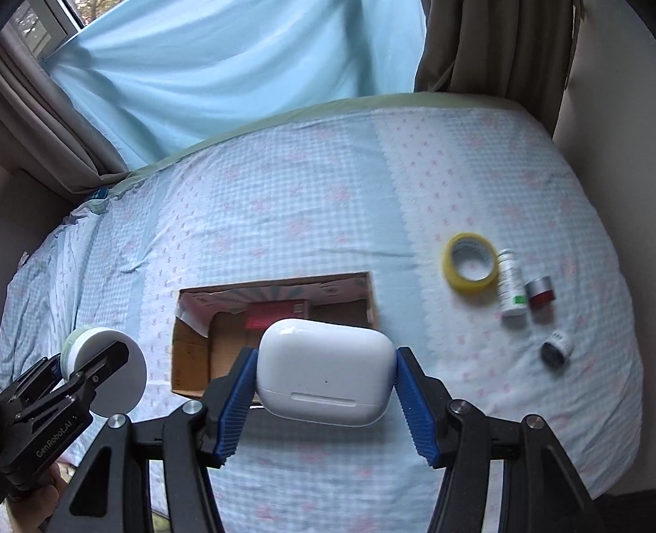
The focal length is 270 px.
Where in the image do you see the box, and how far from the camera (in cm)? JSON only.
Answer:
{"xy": [190, 349], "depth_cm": 39.3}

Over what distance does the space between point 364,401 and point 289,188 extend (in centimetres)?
52.2

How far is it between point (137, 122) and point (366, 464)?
130.6 centimetres

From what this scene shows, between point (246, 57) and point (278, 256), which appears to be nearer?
point (278, 256)

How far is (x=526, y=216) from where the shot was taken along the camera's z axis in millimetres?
422

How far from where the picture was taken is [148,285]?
54.3 centimetres

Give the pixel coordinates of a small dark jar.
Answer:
[557, 349]

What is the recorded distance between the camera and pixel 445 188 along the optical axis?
482 mm

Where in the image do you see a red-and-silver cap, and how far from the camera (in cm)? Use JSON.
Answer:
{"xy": [541, 292], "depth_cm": 33.3}

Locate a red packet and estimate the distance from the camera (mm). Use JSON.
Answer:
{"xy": [275, 312], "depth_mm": 415}

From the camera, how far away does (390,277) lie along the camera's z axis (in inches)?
17.30

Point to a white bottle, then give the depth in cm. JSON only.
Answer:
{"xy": [512, 289], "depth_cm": 34.6}

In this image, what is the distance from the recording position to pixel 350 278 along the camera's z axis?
0.361m

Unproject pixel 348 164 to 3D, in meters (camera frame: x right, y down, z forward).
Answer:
(0.045, -0.218, 0.552)

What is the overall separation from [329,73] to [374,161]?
0.490 metres

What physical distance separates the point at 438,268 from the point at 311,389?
38.8 cm

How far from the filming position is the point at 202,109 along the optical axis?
0.821 m

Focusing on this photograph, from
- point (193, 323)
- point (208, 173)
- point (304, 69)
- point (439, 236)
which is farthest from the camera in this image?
point (304, 69)

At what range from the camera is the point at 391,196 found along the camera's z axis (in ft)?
1.633

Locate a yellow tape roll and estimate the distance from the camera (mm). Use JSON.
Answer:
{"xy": [470, 267], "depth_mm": 416}

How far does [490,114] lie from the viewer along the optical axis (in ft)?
1.750

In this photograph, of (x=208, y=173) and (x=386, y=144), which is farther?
(x=208, y=173)

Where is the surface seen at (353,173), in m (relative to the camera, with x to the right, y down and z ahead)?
(0.053, -0.193, 0.539)
